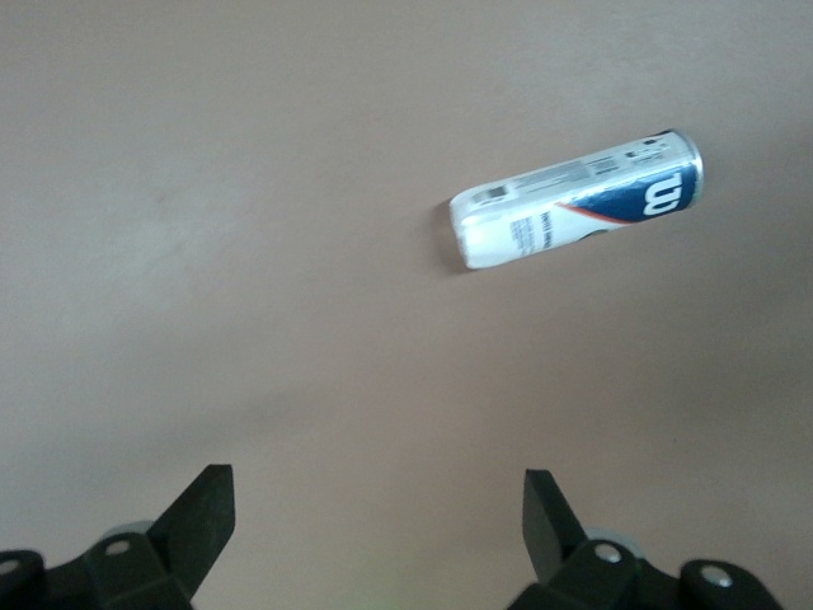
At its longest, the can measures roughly 22 centimetres.
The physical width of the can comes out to 7 centimetres.
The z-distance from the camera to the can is 42 centimetres.
